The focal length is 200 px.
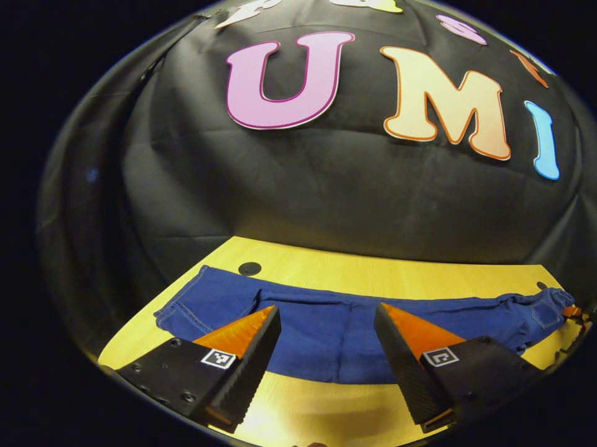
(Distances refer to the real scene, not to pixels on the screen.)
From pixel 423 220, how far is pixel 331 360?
0.364 metres

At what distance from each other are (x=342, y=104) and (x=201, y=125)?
0.357 metres

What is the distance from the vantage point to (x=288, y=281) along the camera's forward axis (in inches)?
15.42

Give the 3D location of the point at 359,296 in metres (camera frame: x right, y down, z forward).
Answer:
(0.107, 0.152, 0.327)

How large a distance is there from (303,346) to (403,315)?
0.186 m

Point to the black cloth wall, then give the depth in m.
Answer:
[334,199], 0.418 m

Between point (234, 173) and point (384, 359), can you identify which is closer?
point (384, 359)

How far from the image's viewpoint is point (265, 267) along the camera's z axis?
44.4cm

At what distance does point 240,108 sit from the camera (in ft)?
1.219

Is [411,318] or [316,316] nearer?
[411,318]

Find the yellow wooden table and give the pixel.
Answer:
(315, 410)

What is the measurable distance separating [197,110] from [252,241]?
0.453 metres

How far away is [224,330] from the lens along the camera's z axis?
0.339ft

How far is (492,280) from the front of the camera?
292 mm

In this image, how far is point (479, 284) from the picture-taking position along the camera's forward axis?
0.297 metres

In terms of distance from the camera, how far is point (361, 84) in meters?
0.278

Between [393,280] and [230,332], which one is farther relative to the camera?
[393,280]

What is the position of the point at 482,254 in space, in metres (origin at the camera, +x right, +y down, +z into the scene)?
(0.485, 0.092, 0.353)

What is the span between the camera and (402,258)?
1.440 ft
